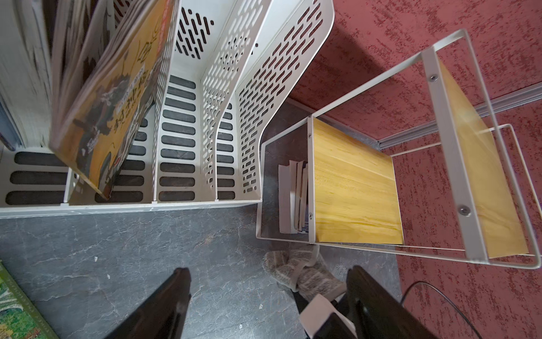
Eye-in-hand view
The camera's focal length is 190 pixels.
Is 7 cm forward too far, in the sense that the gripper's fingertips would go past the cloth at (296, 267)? no
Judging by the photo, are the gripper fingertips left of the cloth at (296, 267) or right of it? left
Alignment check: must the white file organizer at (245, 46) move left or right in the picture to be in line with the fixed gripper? right
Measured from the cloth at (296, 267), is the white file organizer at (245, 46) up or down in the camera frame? up
